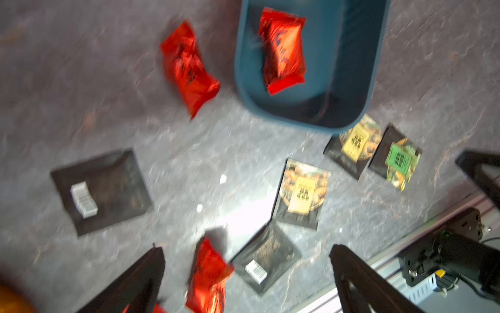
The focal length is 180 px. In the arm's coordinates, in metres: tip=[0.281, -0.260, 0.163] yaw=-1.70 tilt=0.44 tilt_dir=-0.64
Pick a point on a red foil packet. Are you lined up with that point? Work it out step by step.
Red foil packet: at (198, 87)
Where the gripper would land: (223, 184)
Error right in the picture ≈ -0.028 m
Error up in the picture ≈ 0.109 m
Picture right, in the arm's axes = (cos(yaw), sin(yaw)) = (cos(-1.70), sin(-1.70)) = (-0.129, -0.992)
Picture up, in the arm's axes = (-sin(yaw), cos(yaw)) = (0.992, -0.129)
Move = error right · picture right + error up · picture up = -0.028 · (-0.129, -0.992) + 0.109 · (0.992, -0.129) = (0.112, 0.014) m
Goal = tip + move = (0.281, -0.260) + (0.112, 0.014) = (0.393, -0.246) m
Length of the move = √(0.112² + 0.014²) = 0.113 m
Lined up (within 0.02 m)? 0.113 ≥ 0.02, so no
